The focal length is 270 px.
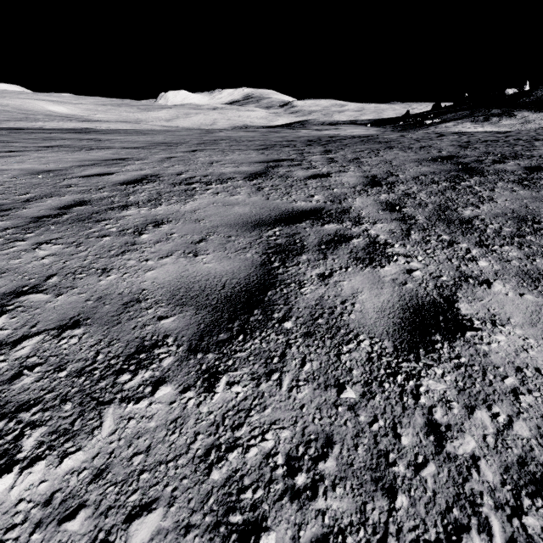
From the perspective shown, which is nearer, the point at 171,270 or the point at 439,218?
the point at 171,270

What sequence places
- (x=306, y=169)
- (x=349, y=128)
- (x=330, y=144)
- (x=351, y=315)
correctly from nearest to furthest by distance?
(x=351, y=315)
(x=306, y=169)
(x=330, y=144)
(x=349, y=128)

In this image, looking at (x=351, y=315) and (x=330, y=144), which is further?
(x=330, y=144)

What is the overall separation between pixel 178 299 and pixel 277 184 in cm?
330

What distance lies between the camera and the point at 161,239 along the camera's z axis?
8.52 ft

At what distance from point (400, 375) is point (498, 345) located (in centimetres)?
65

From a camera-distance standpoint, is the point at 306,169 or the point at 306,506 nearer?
the point at 306,506

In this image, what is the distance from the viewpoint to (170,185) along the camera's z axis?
4438mm

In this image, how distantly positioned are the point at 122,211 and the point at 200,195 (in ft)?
3.54

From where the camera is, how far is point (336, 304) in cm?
177

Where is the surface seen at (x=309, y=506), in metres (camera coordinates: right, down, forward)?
(0.12, 0.75, 0.87)

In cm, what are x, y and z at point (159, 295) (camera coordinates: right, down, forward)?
(-75, 16, 182)

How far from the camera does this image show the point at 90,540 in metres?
0.79

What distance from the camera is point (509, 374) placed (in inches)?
51.9

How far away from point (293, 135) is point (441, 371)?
17.3 m

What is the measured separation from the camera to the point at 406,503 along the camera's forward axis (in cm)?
88

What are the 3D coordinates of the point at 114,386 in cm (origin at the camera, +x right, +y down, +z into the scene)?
(-71, 52, 123)

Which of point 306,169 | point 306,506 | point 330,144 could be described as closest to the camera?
point 306,506

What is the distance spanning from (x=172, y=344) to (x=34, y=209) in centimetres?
325

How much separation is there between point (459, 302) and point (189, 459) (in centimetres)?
182

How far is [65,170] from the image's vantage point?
537 centimetres

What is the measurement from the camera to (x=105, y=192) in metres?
4.04

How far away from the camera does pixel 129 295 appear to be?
1.82 metres
